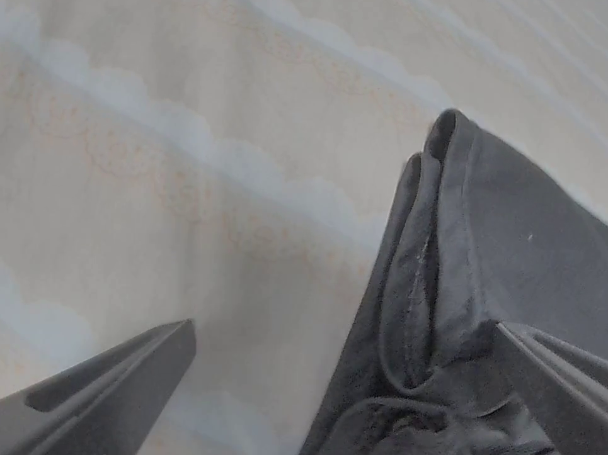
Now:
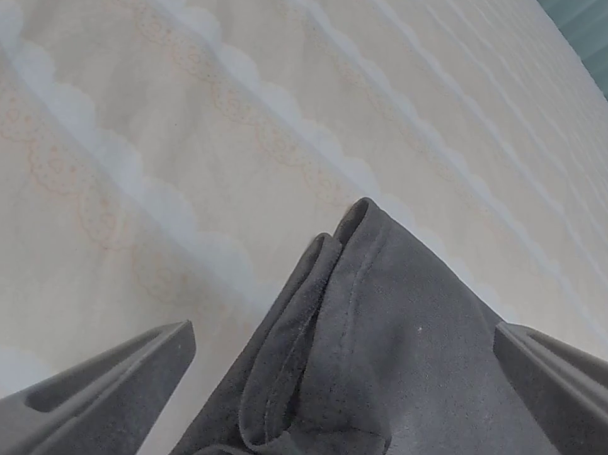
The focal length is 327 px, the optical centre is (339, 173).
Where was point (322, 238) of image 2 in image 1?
[418, 158]
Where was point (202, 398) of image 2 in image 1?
[335, 355]
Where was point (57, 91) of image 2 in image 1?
[97, 77]
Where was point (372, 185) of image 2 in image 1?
[444, 99]
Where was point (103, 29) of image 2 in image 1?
[126, 7]
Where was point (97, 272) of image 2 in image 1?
[192, 248]
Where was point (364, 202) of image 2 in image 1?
[449, 114]
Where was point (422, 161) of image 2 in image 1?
[484, 69]
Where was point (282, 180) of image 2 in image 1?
[356, 110]
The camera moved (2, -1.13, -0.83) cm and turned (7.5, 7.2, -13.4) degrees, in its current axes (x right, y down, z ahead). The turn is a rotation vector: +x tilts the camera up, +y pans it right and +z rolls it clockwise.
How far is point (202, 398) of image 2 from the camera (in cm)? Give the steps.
Match in image 1: (335, 355)
Lens distortion: too large to triangulate
Depth ≈ 9.5 cm
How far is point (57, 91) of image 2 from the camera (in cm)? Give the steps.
Match in image 1: (97, 77)
Lens distortion: too large to triangulate
Depth ≈ 10.4 cm
